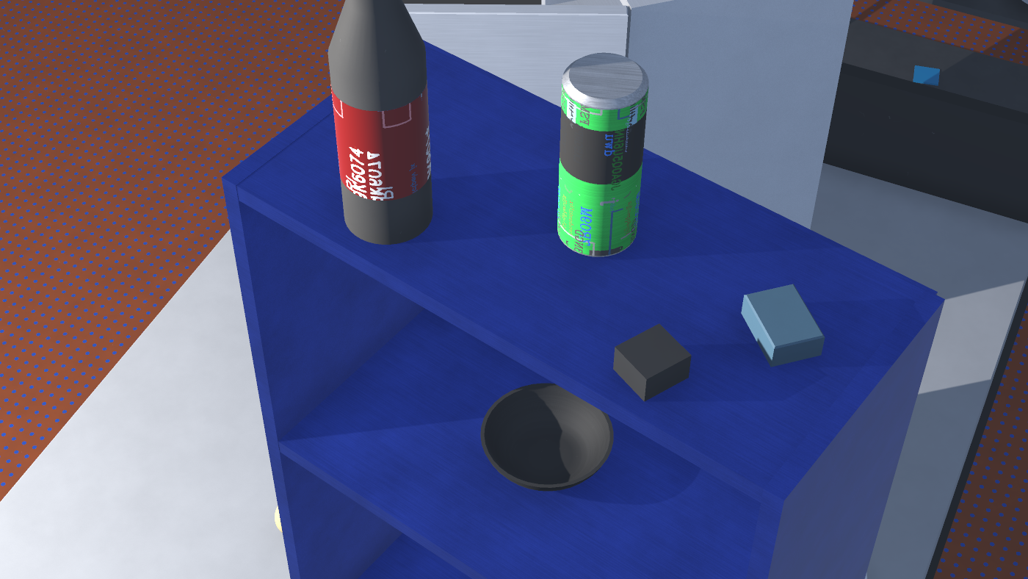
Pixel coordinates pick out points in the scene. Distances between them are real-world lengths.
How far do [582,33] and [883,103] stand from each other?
615 millimetres

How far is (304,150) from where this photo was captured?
1.135 metres

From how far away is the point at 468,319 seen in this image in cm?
102.4

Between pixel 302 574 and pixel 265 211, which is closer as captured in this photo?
pixel 265 211

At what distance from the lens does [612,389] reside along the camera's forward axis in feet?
3.230

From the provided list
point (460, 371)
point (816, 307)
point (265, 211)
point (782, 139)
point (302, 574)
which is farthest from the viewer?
point (782, 139)

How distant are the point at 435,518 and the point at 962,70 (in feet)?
7.945

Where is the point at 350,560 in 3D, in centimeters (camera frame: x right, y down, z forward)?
(-15.5, 25.7, 152.6)

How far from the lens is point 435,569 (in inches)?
61.59

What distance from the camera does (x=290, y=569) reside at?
146.0 cm

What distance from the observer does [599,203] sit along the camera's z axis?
102.3 centimetres

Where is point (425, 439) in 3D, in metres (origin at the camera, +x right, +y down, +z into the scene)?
(-0.072, 0.123, 1.316)

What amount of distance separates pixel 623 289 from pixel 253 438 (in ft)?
2.466

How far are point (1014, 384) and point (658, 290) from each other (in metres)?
1.926

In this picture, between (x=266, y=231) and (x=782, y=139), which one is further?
(x=782, y=139)

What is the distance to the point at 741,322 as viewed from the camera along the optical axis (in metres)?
1.023

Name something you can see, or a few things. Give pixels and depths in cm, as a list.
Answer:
- block (651, 362): 97.2 cm
- bowl (545, 437): 131.2 cm

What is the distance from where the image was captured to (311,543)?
144.4 centimetres
